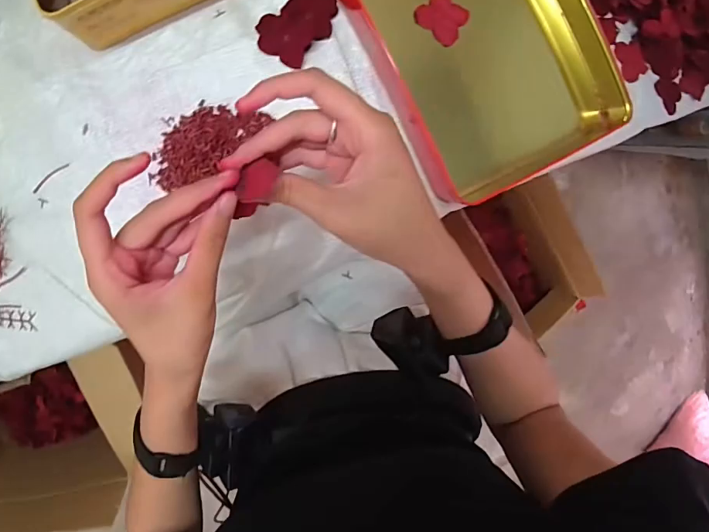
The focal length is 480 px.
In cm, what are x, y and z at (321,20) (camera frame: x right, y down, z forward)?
(-2.8, -23.1, 40.5)

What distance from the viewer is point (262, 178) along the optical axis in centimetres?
24.7

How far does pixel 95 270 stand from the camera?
0.221 metres

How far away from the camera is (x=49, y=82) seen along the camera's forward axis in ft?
1.250

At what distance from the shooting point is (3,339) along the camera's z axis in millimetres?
416

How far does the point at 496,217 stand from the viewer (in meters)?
0.869

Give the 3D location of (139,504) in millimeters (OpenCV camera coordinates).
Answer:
(-168, 194, 320)

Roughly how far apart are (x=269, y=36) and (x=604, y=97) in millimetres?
369

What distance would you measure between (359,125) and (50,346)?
412 millimetres

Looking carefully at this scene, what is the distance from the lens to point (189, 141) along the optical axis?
410mm

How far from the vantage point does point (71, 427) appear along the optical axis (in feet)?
2.829

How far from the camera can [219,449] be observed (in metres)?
0.317

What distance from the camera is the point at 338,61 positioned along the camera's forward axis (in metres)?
0.427

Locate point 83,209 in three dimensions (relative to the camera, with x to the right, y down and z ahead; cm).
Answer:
(-13.5, -2.8, 21.0)

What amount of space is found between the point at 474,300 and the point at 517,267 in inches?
26.19
